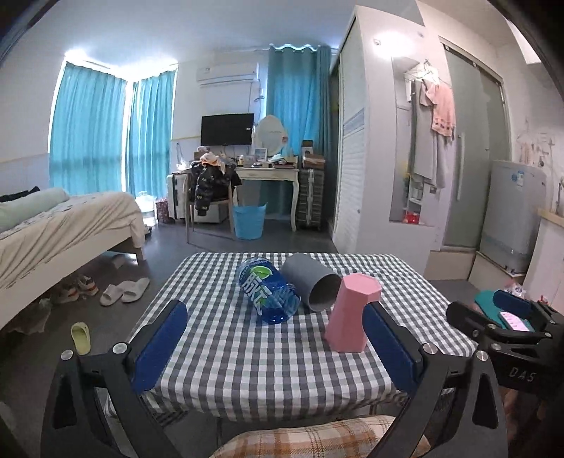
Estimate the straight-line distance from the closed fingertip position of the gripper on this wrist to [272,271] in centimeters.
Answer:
20.6

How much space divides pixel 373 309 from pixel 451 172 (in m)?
1.649

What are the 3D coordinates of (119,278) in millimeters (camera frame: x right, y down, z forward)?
(-1131, 274, 1282)

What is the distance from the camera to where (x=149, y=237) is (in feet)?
7.116

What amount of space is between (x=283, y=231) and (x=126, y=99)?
3.429m

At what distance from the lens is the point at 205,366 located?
0.733 feet

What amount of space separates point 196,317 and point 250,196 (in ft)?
8.545

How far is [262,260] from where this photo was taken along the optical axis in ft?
1.202

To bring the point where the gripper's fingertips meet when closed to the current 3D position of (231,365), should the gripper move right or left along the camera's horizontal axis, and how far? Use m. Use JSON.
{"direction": "left", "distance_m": 0.052}

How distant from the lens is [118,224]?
1.267m

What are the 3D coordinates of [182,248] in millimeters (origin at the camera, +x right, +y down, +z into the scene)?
(-851, 66, 1898)

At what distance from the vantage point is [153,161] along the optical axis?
2.917 metres

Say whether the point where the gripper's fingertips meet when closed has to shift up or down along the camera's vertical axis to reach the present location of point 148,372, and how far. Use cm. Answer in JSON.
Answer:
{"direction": "down", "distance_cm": 1.9}

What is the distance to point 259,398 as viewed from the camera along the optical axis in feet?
0.616

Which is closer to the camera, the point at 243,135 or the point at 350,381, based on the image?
the point at 350,381

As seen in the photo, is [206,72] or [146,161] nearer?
[206,72]

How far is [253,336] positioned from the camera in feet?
0.928

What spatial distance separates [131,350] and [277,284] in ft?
0.813

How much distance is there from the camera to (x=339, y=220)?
1964 millimetres

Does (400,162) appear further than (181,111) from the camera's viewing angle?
No

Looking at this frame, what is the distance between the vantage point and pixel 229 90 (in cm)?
239.7

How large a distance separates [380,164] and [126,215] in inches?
69.38

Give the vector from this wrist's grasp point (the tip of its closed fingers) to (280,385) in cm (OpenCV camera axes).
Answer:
(0.7, 12.7, 7.5)

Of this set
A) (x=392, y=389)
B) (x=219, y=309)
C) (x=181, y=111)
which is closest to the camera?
(x=392, y=389)

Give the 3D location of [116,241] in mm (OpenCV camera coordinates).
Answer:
(-1130, 0, 1264)

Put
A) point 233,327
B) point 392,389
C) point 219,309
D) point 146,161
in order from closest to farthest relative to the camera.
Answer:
point 392,389
point 233,327
point 219,309
point 146,161

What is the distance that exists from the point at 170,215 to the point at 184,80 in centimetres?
207.1
